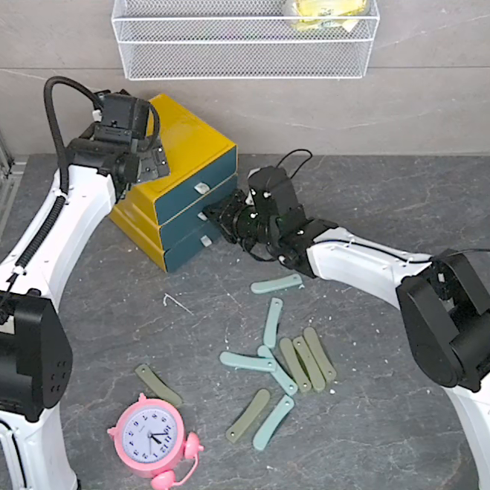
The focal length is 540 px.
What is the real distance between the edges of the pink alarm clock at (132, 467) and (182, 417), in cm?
9.9
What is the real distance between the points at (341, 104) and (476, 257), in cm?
41.2
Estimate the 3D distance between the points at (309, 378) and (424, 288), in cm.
38.3
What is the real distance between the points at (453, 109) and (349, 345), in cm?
57.0
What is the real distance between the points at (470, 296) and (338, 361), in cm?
37.8
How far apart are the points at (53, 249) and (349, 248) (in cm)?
36.8
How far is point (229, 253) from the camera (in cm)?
106.8
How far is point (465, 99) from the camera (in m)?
1.15
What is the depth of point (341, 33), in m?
0.90
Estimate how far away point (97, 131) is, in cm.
69.9
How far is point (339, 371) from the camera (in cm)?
91.6
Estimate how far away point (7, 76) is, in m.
1.10
